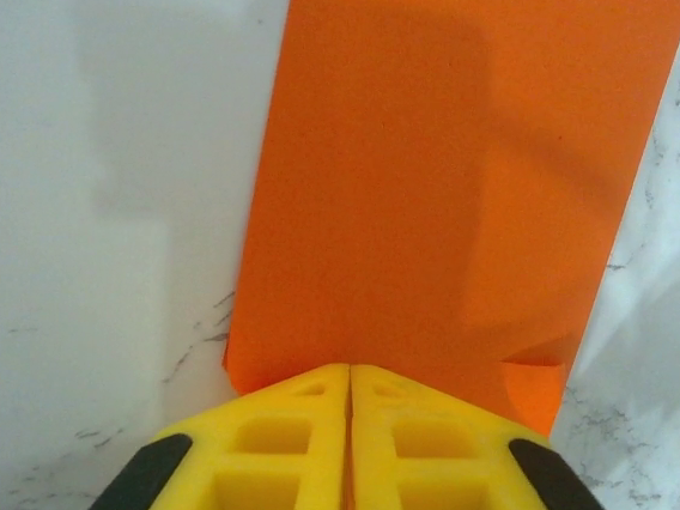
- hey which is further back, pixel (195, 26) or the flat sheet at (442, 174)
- Between the flat sheet at (442, 174) and pixel (195, 26), the one that lies farther from the camera is the flat sheet at (442, 174).
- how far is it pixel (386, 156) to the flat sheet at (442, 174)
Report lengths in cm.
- A straight line from pixel (386, 156) to the flat sheet at (442, 174) would be 1.5 centimetres long.
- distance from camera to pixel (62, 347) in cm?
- From the viewpoint of this photo, pixel (62, 347) is 6.7 centimetres away.
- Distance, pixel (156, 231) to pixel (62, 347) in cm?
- The Euclidean distance from pixel (156, 231) to pixel (62, 347) measures 2.1 centimetres.
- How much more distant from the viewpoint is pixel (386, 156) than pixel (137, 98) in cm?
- Measured from the camera, pixel (386, 156) sits behind pixel (137, 98) by 2.4 centimetres.
